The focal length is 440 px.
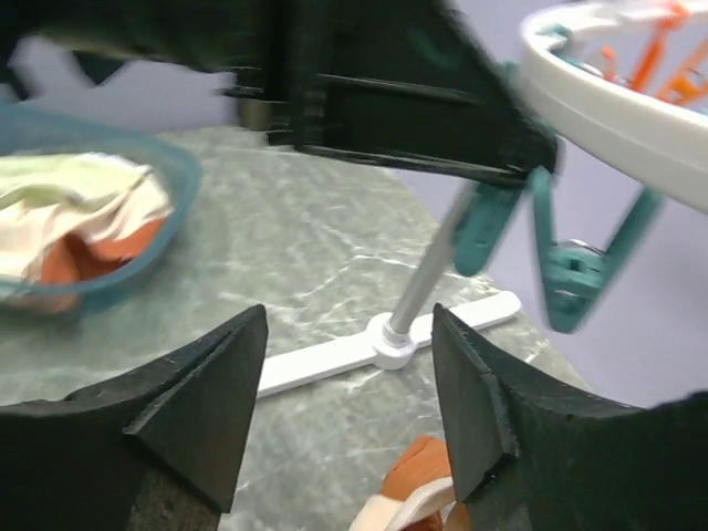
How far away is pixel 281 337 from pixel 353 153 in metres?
0.351

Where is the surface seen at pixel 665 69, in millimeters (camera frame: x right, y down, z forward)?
(270, -173, 383)

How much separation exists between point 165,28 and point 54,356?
366 millimetres

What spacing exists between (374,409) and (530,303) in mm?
263

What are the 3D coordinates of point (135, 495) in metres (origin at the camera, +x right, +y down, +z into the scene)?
(-0.035, 0.036, 0.067)

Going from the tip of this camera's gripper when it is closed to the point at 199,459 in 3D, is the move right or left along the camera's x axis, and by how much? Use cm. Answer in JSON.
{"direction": "left", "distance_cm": 2.8}

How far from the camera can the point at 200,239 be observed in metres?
0.526

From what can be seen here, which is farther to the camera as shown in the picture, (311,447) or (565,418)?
(311,447)

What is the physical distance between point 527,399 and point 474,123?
0.309 ft

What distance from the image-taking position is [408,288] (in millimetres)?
407

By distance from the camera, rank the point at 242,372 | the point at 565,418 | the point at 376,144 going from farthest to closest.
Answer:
the point at 376,144
the point at 242,372
the point at 565,418

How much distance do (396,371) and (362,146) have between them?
36.6cm

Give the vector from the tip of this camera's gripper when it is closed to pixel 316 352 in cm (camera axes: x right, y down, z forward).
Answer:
(-4.0, 7.1, 28.6)

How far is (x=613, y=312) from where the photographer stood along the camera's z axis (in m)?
0.481

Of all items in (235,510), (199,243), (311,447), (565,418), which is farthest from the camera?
(199,243)

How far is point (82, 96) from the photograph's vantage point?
22.28 inches

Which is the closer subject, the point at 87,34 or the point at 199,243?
the point at 87,34

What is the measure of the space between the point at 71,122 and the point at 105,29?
45.0cm

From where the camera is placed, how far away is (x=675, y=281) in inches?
16.63

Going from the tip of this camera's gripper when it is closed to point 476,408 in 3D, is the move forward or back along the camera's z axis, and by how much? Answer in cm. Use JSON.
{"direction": "back", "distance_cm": 6.3}

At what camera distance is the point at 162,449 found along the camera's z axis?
0.240 ft

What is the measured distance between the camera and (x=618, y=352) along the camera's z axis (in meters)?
0.486

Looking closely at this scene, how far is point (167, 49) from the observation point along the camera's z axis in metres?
0.153

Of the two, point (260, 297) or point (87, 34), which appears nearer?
point (87, 34)

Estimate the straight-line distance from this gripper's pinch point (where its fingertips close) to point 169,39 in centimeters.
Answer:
11.4

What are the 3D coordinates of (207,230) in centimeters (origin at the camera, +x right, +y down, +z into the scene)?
(-19.2, -4.0, 53.6)

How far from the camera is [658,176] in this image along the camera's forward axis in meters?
0.103
